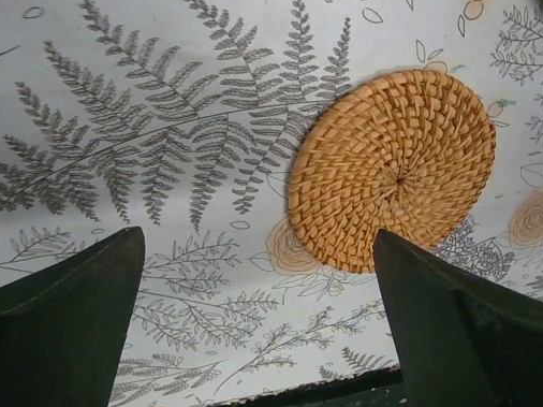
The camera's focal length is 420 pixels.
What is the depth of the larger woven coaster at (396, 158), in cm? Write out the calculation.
Physical size ≈ 10.5 cm
Edges: (290, 223), (488, 119)
Size in pixels = √((488 - 290)² + (223 - 119)²) = 224 px
Distance = focal length × physical size / size in pixels = 420 × 10.5 / 224 = 19.7 cm
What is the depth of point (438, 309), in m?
0.10
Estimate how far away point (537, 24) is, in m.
0.19
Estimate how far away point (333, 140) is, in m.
0.18
